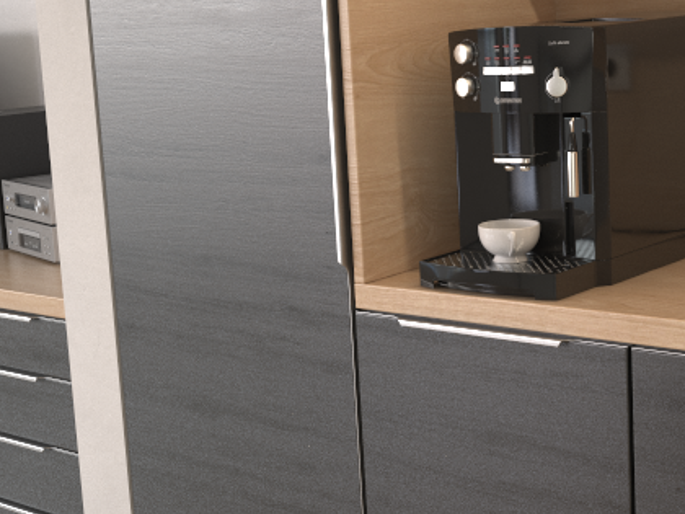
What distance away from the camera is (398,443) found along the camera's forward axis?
235cm

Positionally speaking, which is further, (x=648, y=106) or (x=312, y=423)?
(x=312, y=423)

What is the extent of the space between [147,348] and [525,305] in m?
0.87

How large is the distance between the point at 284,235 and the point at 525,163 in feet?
1.44

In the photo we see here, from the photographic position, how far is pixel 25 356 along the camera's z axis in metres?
2.99

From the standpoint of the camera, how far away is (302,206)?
7.86 feet

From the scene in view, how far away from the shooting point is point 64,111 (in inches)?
108

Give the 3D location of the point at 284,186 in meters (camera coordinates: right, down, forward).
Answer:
(-0.10, -0.12, 2.41)

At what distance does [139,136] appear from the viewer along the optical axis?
2.63 meters

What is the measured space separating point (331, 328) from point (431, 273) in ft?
0.74

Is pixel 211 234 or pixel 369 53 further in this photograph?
pixel 211 234

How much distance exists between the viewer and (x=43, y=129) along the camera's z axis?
11.5ft

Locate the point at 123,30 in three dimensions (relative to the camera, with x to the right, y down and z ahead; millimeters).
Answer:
(-398, -412, 2606)

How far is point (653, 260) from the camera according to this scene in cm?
231

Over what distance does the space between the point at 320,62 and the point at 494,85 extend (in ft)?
0.93

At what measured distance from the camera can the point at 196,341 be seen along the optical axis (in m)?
2.63

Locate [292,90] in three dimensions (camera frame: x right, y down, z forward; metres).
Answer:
(-0.08, -0.27, 2.36)

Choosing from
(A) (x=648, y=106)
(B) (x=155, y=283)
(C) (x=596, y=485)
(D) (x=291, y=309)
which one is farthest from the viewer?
(B) (x=155, y=283)

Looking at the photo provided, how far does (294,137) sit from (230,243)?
252 mm

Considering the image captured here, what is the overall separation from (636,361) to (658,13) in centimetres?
66

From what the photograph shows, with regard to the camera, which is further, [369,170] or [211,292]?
[211,292]

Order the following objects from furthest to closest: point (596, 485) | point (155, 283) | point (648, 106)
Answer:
1. point (155, 283)
2. point (648, 106)
3. point (596, 485)

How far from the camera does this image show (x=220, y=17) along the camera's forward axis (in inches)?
96.1
